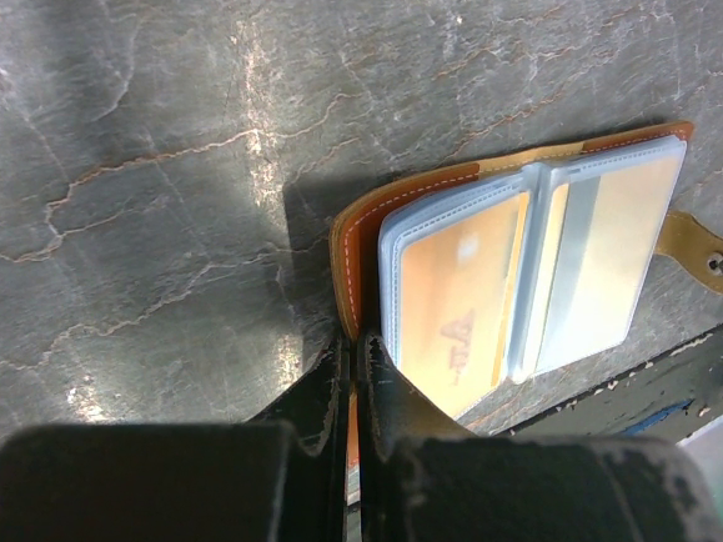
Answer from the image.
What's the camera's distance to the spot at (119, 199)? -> About 106 millimeters
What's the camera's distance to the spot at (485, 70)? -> About 135 millimeters
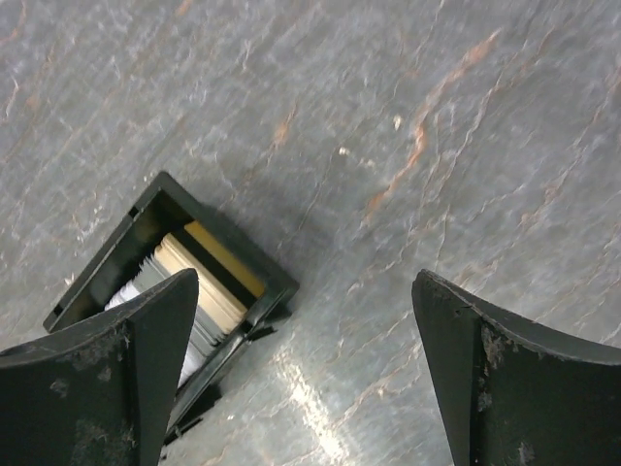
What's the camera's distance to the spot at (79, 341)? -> About 83 millimeters
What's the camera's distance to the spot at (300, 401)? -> About 293 millimeters
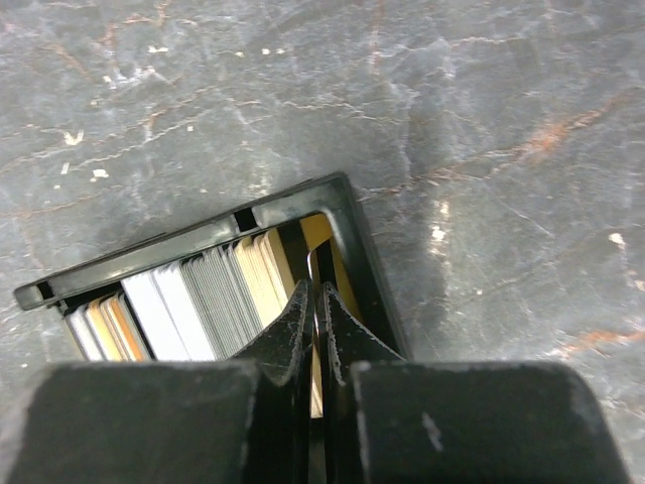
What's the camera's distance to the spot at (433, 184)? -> About 189 millimeters
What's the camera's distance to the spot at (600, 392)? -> About 197 millimeters
